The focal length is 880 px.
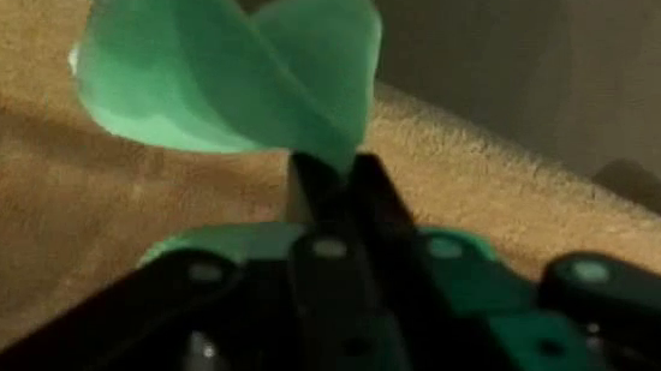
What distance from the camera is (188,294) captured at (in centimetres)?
11.4

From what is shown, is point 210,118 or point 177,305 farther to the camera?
point 210,118

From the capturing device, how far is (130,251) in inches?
19.16

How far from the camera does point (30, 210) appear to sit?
0.47 m

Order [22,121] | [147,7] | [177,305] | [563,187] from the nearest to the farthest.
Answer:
[177,305] → [147,7] → [22,121] → [563,187]

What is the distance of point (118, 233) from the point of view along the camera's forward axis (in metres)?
0.48

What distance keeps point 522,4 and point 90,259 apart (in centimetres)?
100.5

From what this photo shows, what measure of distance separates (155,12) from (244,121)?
0.03 metres

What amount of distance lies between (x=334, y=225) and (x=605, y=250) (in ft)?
1.52

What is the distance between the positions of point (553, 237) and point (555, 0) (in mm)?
876

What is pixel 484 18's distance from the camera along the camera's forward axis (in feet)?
4.37

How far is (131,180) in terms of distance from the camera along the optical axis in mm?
480

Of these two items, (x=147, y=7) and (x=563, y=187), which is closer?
(x=147, y=7)

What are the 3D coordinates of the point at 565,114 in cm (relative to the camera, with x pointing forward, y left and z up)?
(140.2, -34.3, 10.9)

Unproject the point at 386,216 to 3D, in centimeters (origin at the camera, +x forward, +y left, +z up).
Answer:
(14.5, -0.8, -0.5)

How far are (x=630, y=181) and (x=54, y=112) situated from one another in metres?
0.45

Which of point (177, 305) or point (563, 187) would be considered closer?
point (177, 305)

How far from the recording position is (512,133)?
1382 millimetres

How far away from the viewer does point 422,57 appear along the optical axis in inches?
51.78

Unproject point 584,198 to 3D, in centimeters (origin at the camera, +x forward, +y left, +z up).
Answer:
(56.5, -14.8, -0.6)

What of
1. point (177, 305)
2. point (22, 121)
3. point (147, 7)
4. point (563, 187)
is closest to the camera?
point (177, 305)

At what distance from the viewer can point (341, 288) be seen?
0.396 ft

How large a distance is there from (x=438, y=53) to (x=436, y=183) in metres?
0.82
